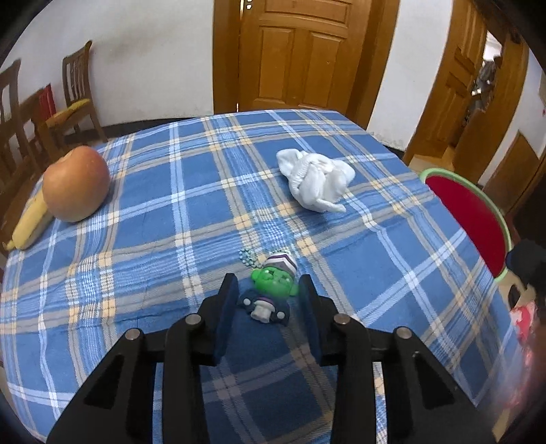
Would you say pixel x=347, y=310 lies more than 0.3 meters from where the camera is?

nope

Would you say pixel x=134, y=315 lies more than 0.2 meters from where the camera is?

nope

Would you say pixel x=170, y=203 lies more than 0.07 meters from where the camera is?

yep

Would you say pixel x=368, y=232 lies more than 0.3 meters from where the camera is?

nope

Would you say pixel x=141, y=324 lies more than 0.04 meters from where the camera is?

yep

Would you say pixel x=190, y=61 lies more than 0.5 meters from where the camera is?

yep

